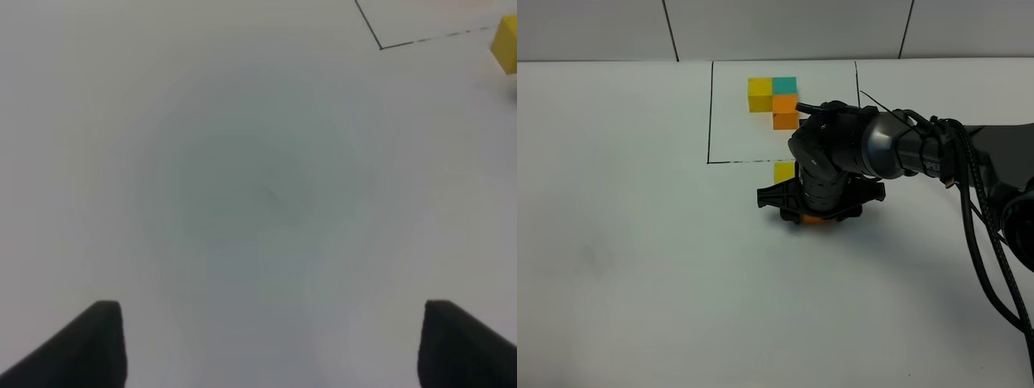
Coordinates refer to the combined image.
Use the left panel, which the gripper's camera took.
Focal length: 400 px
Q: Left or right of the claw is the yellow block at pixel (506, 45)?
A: Right
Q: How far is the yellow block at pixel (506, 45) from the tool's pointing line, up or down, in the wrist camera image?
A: 5.7 cm up
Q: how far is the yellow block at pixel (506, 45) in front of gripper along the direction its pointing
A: 35.1 cm
